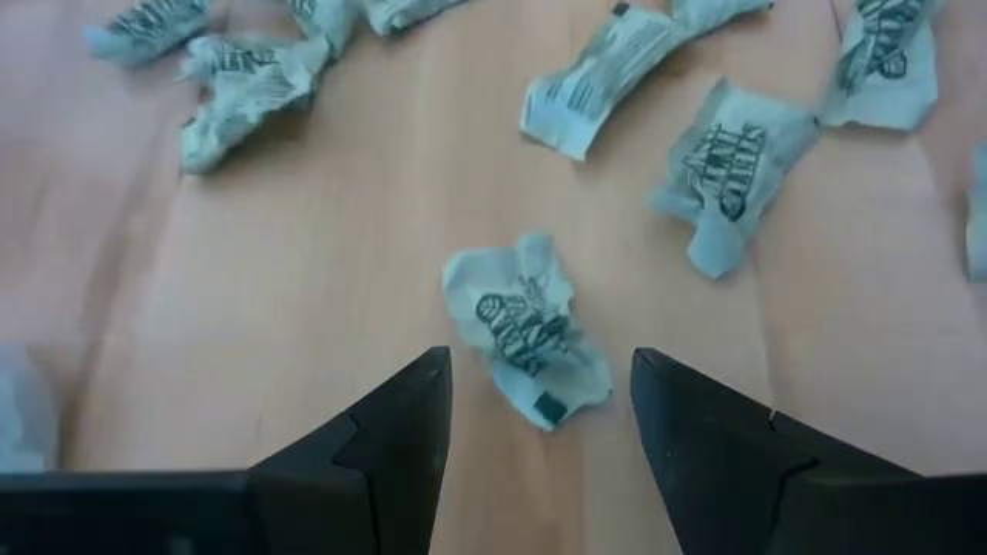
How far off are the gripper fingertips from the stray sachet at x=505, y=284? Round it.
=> 0.03 metres
